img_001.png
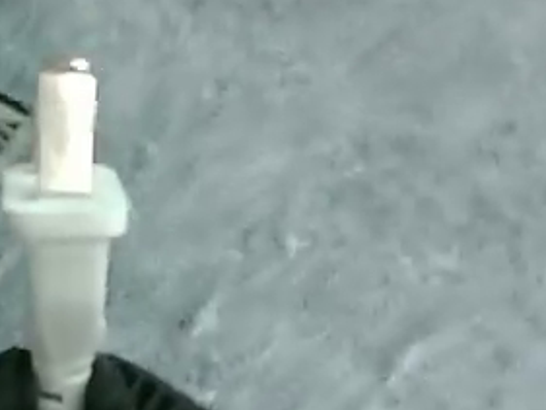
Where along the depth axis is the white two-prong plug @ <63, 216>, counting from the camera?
The white two-prong plug @ <63, 216> sits about 10.8 centimeters away.
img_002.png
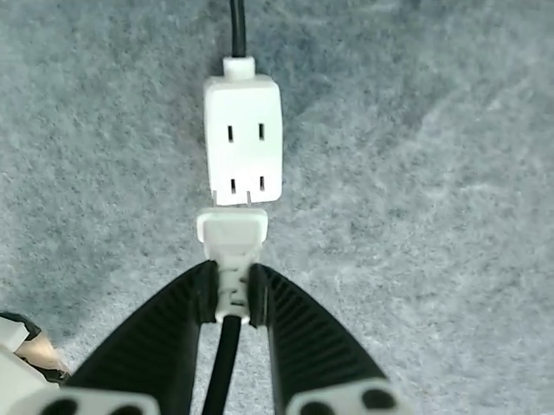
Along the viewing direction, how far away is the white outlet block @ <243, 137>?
The depth is 16.9 centimeters.
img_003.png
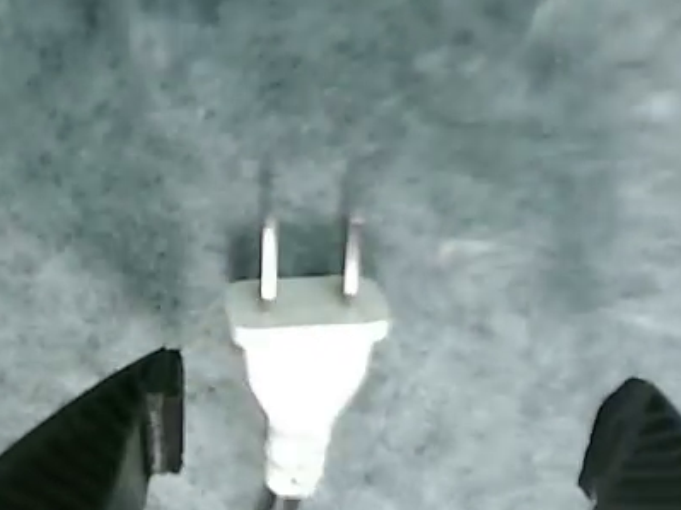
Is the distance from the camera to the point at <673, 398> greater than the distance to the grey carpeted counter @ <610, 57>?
Yes.
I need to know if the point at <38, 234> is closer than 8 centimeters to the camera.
No.
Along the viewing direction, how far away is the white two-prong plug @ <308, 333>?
Approximately 12.2 centimeters.
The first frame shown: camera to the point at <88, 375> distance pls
12.3 centimeters, roughly.
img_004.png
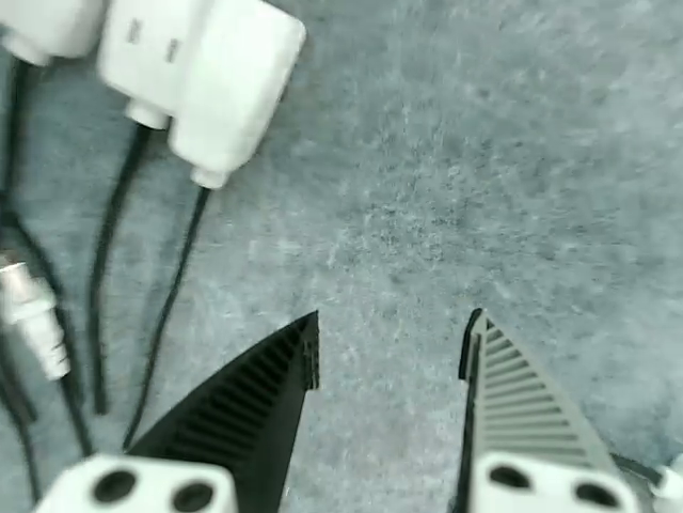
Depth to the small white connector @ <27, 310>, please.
Maybe 16.8 centimeters.
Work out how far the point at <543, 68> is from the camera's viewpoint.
I'd estimate 14.9 centimeters.
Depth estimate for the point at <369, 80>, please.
Approximately 15.3 centimeters.
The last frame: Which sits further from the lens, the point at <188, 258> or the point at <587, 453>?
I'd go with the point at <188, 258>.
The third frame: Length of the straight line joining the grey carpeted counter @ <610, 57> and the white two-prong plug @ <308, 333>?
It comes to 6.4 centimeters.
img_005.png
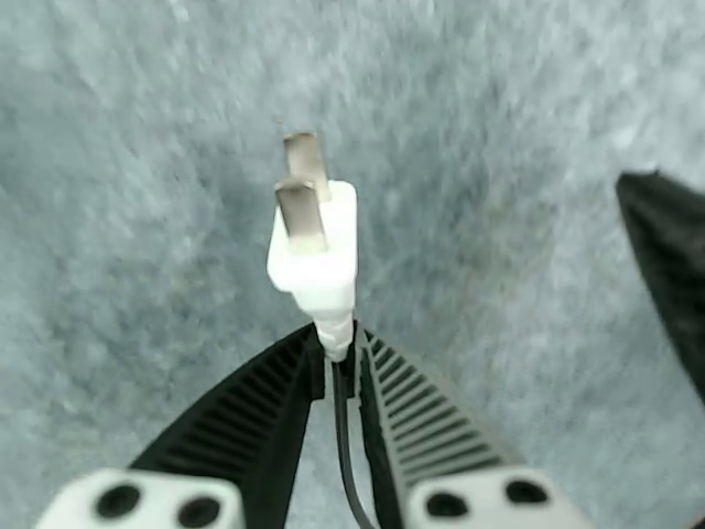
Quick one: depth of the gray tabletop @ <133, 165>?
Close to 12.4 centimeters.
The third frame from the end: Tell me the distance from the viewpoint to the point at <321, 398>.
That's 13.0 centimeters.
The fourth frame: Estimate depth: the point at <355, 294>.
It's roughly 17.6 centimeters from the lens.
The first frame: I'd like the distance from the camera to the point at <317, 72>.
25.7 centimeters from the camera.
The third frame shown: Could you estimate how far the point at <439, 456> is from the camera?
Estimated at 15.3 centimeters.
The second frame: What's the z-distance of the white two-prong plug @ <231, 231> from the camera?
13.3 centimeters from the camera.
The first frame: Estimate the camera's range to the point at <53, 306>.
Approximately 11.5 centimeters.
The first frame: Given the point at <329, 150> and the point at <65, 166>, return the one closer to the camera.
The point at <65, 166> is nearer.
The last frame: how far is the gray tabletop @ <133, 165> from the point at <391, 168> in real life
Close to 6.3 centimeters.
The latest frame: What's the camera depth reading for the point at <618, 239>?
Estimated at 13.8 centimeters.
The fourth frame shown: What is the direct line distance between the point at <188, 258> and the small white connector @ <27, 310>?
That's roughly 5.7 centimeters.
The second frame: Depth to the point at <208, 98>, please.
Looks like 16.3 centimeters.
